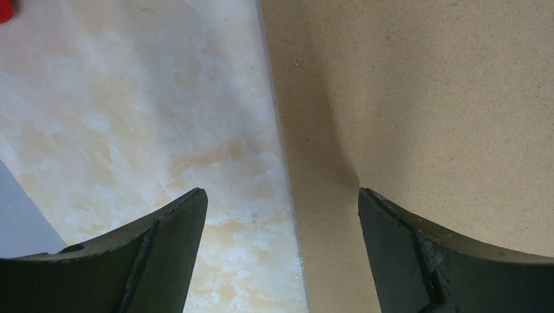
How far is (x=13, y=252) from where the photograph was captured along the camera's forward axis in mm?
233

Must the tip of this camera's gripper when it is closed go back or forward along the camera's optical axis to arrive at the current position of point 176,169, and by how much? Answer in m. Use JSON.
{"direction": "forward", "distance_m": 0.022}

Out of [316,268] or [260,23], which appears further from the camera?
[316,268]

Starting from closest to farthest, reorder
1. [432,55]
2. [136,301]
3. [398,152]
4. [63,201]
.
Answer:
[136,301] → [432,55] → [398,152] → [63,201]

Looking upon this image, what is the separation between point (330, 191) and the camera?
0.160 metres

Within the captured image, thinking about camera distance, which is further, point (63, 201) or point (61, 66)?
point (63, 201)

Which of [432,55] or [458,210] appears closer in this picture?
[432,55]

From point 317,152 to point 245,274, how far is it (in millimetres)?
111

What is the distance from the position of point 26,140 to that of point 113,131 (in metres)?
0.065

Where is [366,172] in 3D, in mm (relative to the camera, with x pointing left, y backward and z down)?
(-45, -151, 9)

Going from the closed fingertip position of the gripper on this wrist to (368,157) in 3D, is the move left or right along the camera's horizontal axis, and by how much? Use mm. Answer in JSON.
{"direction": "right", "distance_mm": 45}

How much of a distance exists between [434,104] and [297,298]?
159 millimetres

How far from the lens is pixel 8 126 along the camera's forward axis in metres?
0.177

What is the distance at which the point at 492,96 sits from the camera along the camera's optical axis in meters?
0.125

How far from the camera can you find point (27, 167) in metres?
0.189

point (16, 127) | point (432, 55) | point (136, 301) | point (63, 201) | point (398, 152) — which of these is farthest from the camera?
point (63, 201)

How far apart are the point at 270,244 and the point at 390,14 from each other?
5.76 inches

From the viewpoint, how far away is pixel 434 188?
14.9cm

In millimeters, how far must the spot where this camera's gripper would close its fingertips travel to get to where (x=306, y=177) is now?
18

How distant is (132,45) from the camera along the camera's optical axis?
0.143 m

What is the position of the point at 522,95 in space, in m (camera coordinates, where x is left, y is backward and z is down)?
(-0.106, -0.123, -0.027)

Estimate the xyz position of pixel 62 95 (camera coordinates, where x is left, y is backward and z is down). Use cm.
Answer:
(12.7, -16.2, -3.5)

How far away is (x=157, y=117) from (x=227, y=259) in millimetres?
107

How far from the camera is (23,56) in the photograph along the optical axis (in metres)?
0.155

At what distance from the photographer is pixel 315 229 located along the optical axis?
0.173m

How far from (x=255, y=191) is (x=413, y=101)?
98mm

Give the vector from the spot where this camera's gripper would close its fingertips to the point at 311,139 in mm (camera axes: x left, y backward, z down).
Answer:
(-15, 1, -28)
